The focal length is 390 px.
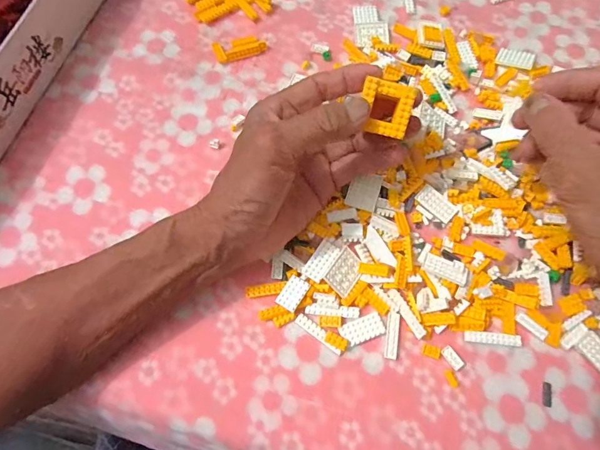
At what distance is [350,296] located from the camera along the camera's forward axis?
0.946ft

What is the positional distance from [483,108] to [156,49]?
0.312 metres

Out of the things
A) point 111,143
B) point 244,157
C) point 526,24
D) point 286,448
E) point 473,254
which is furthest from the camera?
point 526,24

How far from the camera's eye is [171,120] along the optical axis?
0.349 meters

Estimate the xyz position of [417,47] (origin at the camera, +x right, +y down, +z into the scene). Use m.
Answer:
(0.111, -0.168, 0.368)

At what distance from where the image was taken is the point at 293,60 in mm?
373

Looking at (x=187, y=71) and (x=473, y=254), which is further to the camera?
(x=187, y=71)

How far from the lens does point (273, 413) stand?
10.44 inches

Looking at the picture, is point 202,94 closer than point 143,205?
No

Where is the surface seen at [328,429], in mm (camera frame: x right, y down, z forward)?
(19, 137, 262)

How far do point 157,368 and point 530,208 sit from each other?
31.4 cm

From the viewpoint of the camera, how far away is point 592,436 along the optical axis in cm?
26.2

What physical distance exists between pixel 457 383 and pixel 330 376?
8.8 cm

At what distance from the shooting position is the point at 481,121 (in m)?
0.348

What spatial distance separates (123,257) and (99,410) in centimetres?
12.5

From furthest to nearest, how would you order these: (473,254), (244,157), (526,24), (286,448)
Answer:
(526,24) → (473,254) → (286,448) → (244,157)

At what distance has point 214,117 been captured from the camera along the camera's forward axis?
0.351 m

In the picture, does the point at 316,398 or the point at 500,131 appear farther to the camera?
the point at 500,131

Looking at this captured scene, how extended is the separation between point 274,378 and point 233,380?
0.094 feet

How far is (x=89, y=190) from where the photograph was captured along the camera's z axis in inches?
12.80

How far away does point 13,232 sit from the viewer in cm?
31.1

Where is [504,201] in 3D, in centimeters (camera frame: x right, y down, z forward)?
(16.3, -1.9, 31.0)

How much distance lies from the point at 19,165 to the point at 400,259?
0.324m
